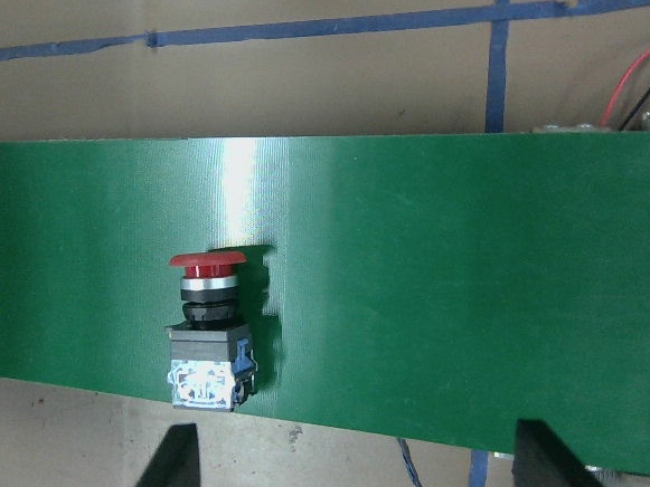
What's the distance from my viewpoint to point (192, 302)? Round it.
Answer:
Approximately 27 centimeters.
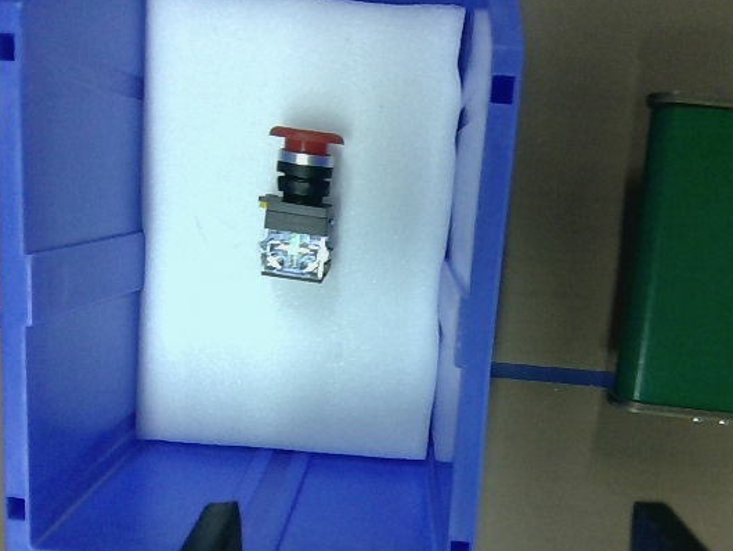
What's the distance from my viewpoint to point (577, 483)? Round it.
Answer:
Approximately 41 centimeters.
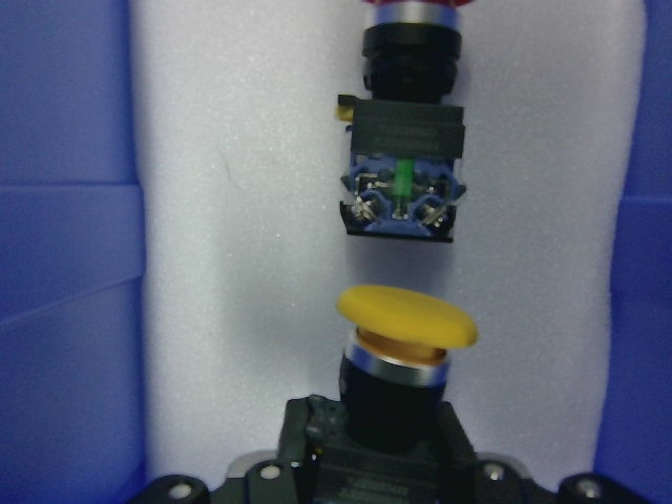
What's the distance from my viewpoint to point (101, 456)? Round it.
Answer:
Approximately 16 centimeters.
